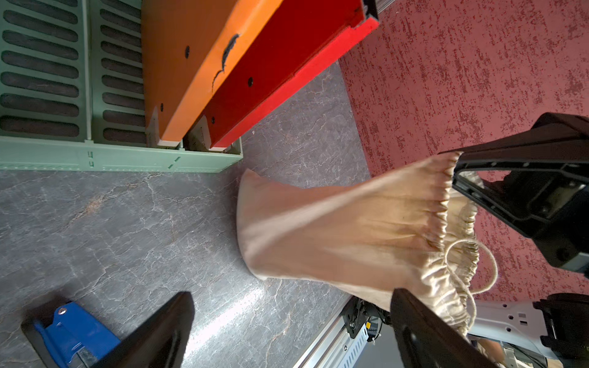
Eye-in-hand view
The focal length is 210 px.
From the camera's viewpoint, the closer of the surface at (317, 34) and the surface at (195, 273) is the surface at (317, 34).
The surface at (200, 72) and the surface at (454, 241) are 0.217 meters apart.
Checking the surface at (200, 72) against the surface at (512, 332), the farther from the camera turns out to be the surface at (512, 332).
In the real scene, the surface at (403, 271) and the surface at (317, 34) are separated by 0.166 meters, point to point.
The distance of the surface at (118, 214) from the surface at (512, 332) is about 0.588 meters.
